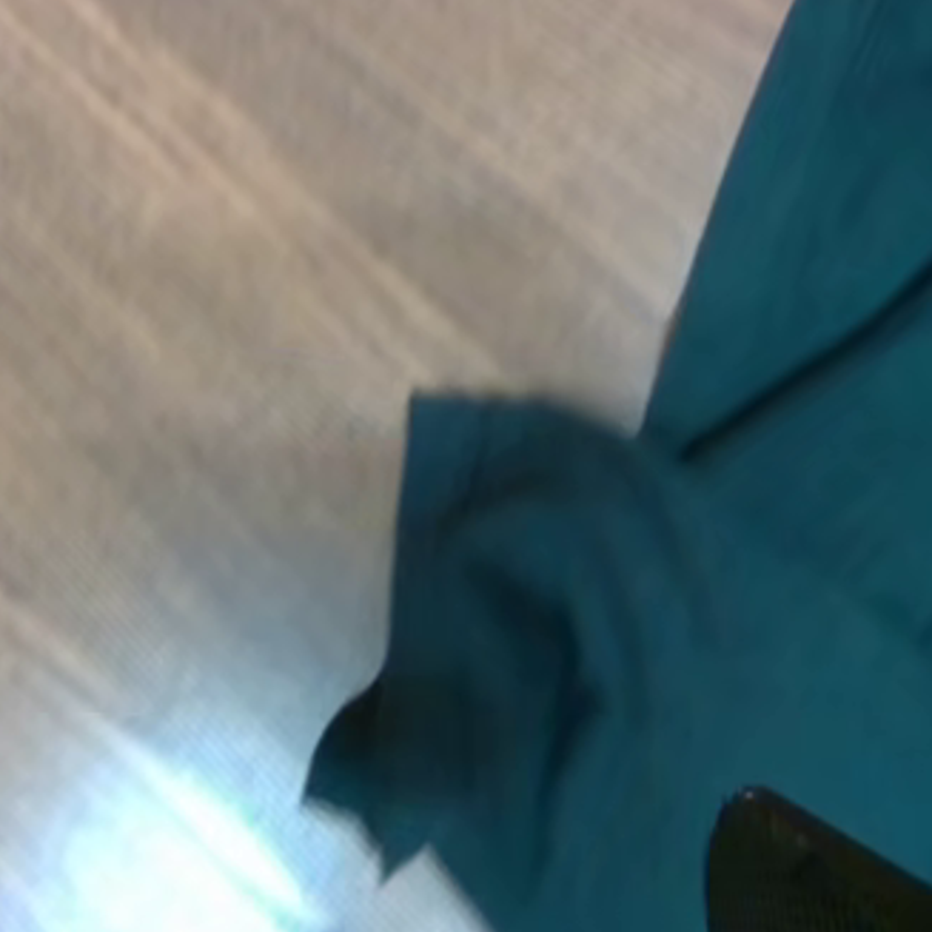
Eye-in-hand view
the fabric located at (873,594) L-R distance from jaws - Right 0.145 m.
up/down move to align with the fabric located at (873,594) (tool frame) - Down 0.062 m.
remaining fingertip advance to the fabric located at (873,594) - 0.145 m.
